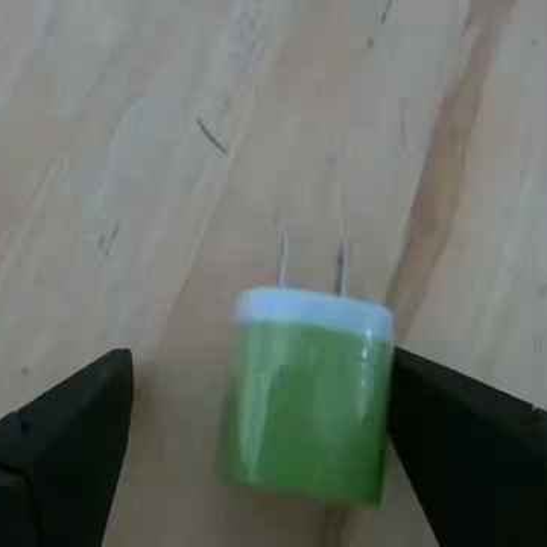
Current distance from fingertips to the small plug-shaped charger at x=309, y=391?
About 20 mm.
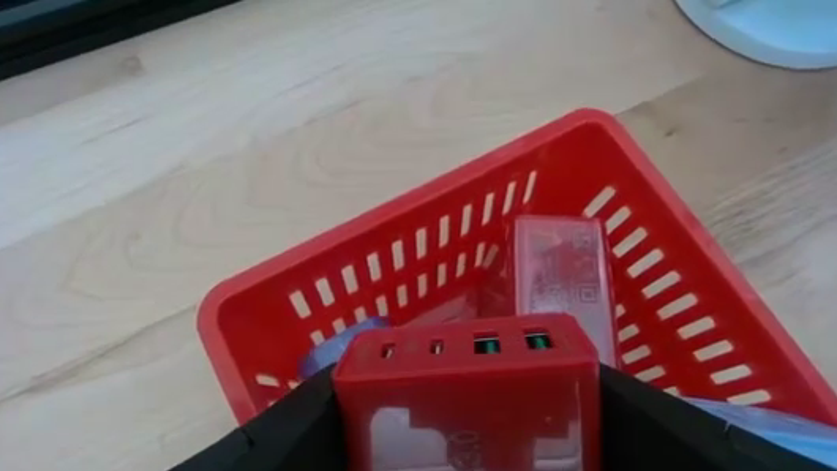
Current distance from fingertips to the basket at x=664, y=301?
About 63 mm.
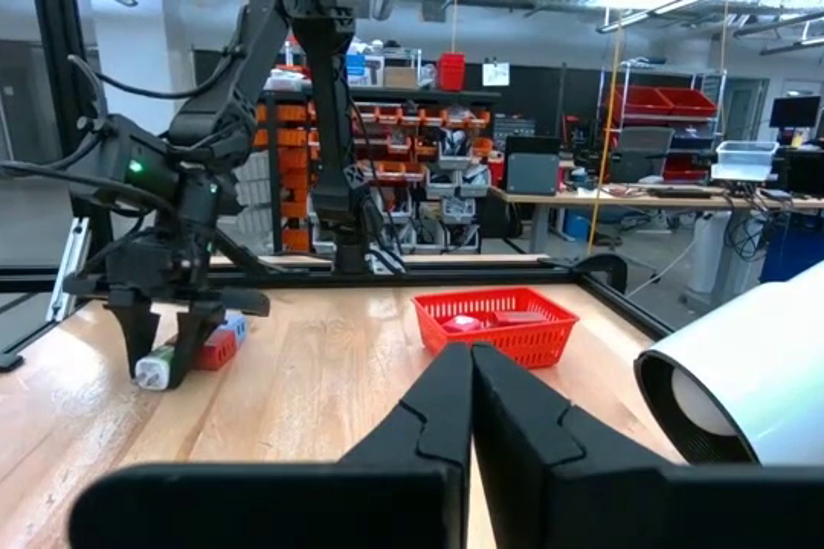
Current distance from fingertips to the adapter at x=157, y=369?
About 439 mm.
